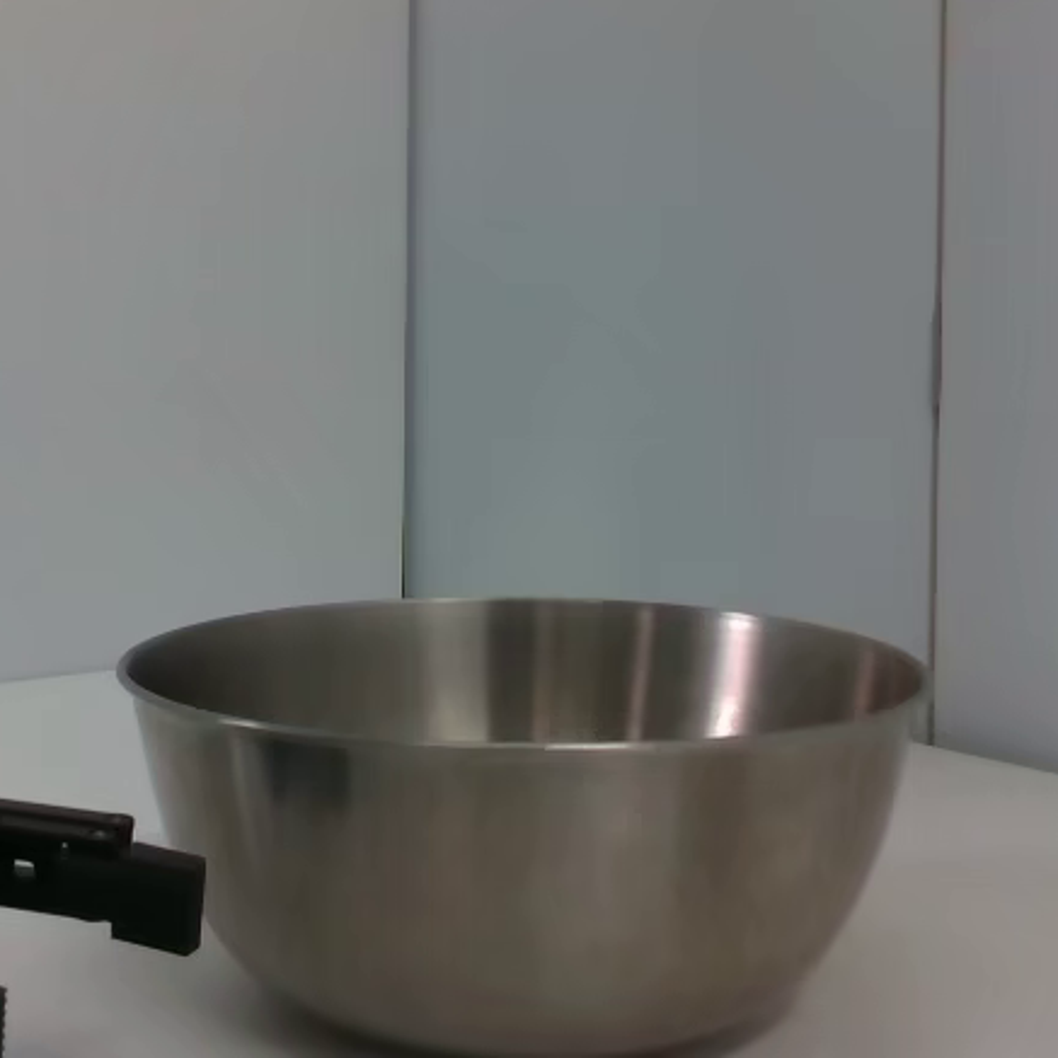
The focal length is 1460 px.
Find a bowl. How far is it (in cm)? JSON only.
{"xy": [487, 826], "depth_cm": 32.1}
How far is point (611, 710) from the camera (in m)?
0.497
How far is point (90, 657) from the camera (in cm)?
91.5
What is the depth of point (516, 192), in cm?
93.9
